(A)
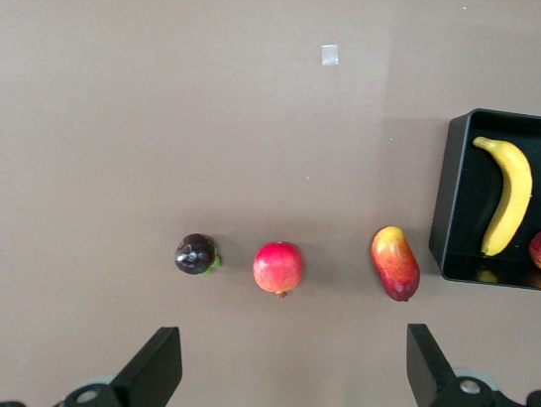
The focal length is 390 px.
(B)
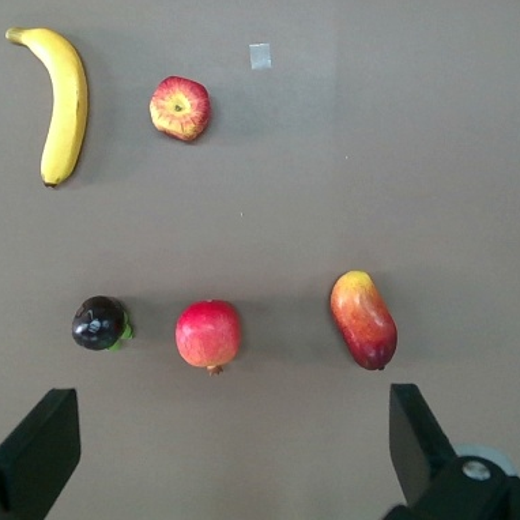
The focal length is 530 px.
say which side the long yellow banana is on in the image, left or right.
Left.
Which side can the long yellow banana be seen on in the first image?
Right.
